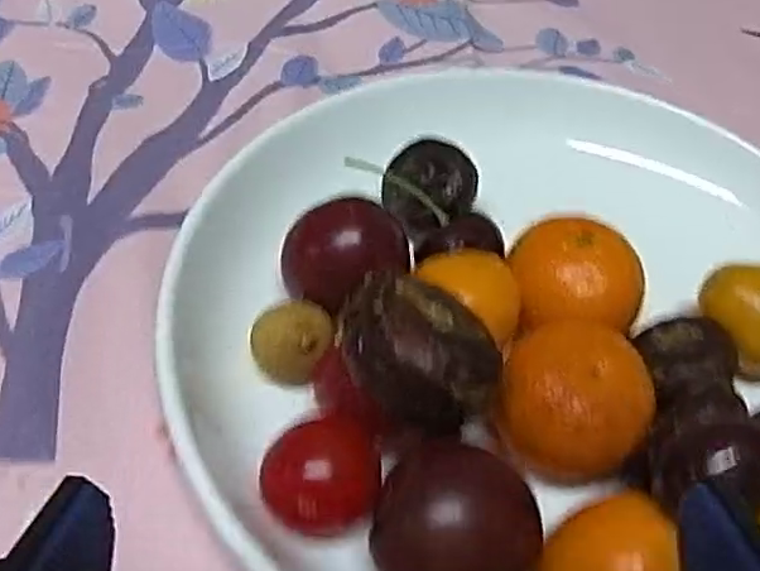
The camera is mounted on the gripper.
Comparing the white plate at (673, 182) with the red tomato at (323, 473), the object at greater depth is the white plate.
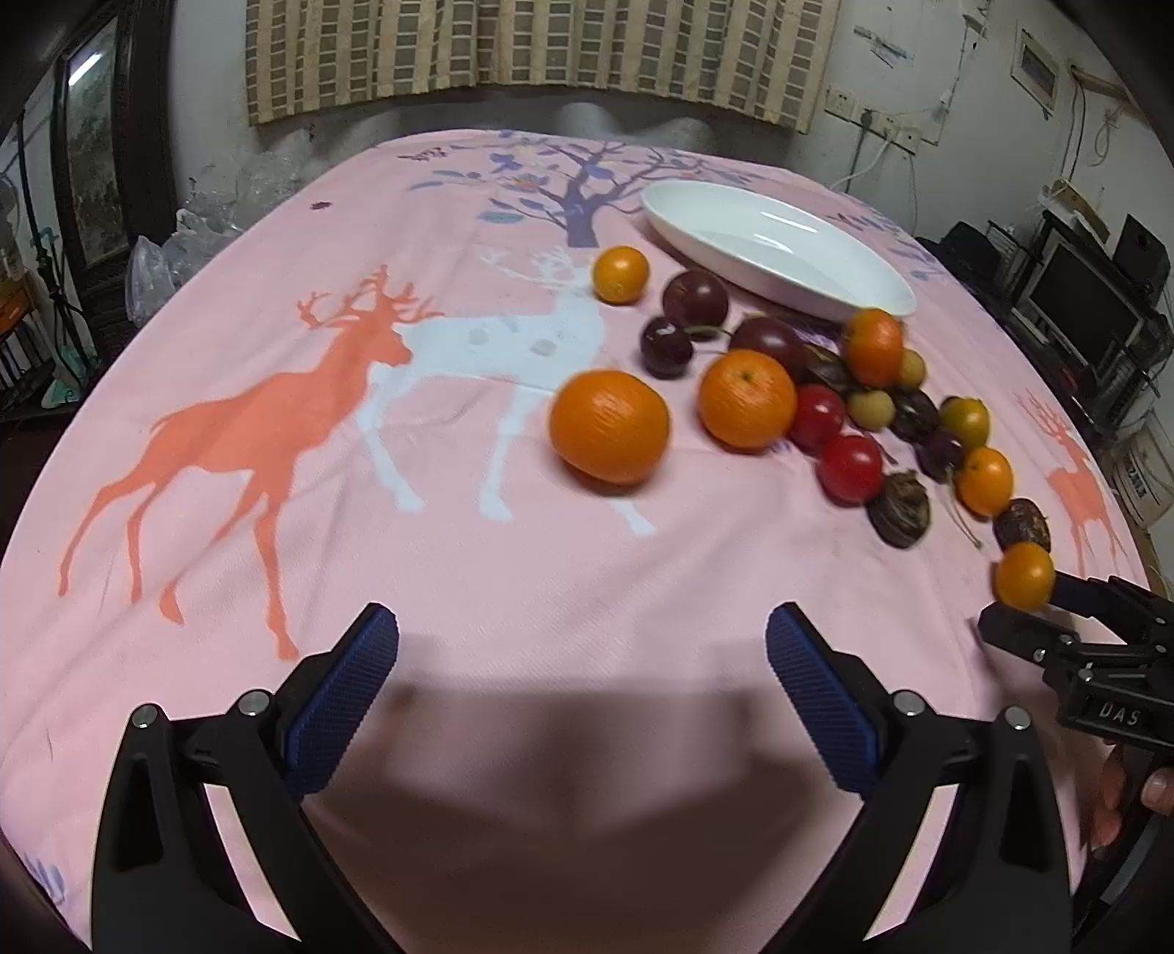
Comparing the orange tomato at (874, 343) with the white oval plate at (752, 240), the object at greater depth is the white oval plate.
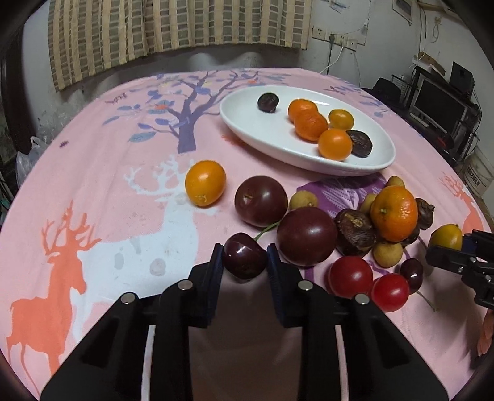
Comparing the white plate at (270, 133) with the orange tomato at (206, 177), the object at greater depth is the white plate.
